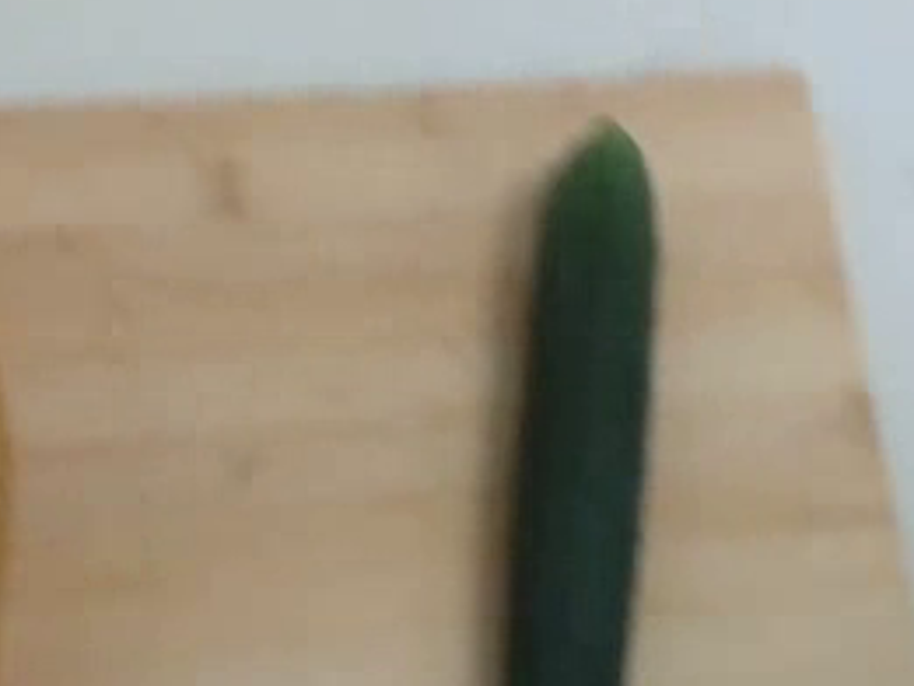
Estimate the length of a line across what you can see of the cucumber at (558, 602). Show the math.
Physical size: about 3.3 cm
Endpoints: (509, 598), (628, 608)
Size in the image = sqrt((628 - 509)^2 + (608 - 598)^2) = 119 px
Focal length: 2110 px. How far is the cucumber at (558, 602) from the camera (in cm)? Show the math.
Depth = focal length * physical size / size in the image = 2110 * 3.3 / 119 = 58.5 cm
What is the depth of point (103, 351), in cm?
61.9
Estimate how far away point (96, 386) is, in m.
0.615
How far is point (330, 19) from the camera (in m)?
0.680
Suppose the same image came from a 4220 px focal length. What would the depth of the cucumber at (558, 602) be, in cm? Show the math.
Depth = focal length * physical size / size in the image = 4220 * 3.3 / 119 = 117.0 cm
